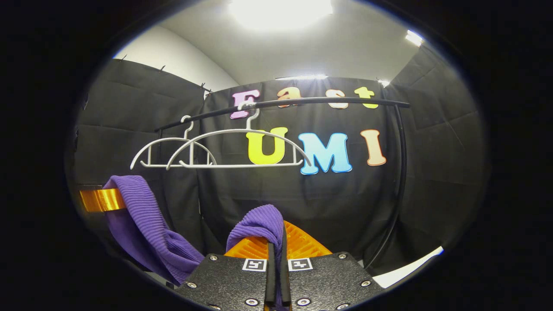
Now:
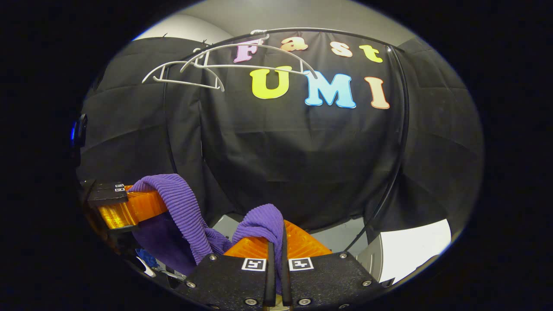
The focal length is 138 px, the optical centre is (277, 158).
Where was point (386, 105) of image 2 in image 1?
[382, 160]
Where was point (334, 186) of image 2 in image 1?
[331, 246]
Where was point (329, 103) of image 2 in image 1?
[325, 169]
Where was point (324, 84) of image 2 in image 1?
[320, 148]
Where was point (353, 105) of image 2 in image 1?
[349, 168]
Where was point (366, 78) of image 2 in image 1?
[362, 133]
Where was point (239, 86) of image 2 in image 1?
[235, 148]
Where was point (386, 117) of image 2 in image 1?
[382, 173]
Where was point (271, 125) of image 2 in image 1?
[268, 194]
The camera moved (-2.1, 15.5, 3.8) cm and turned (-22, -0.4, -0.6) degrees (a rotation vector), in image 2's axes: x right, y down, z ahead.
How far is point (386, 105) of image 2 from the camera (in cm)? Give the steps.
In image 1: (382, 160)
Lens distortion: too large to triangulate
Estimated depth ≈ 66.9 cm
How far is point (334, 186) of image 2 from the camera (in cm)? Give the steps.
In image 1: (331, 246)
Lens distortion: too large to triangulate
Estimated depth ≈ 88.8 cm
